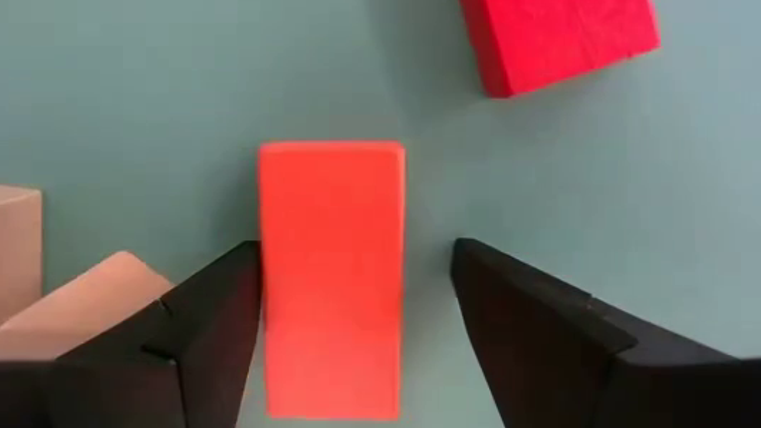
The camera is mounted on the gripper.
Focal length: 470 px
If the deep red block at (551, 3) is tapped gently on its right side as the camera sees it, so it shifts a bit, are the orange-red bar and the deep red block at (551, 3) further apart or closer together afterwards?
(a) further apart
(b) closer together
(b) closer together
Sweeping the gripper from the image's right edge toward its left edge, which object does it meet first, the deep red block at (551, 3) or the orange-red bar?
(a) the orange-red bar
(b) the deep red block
(b) the deep red block
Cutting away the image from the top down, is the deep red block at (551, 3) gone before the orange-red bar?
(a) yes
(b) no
(a) yes
